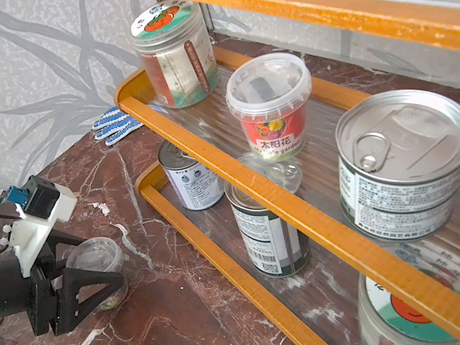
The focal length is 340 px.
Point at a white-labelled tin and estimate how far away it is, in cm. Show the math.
Position in the image: (198, 187)
Edges: (159, 162), (216, 202)
Size in pixels = √((216 − 159)² + (202 − 162)²) = 70 px
True size ≈ 9.8 cm
Depth = focal length × true size ÷ size in pixels = 340 × 9.8 ÷ 70 = 47.6 cm
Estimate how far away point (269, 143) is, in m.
0.299
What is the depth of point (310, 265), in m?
0.406
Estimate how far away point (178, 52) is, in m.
0.366
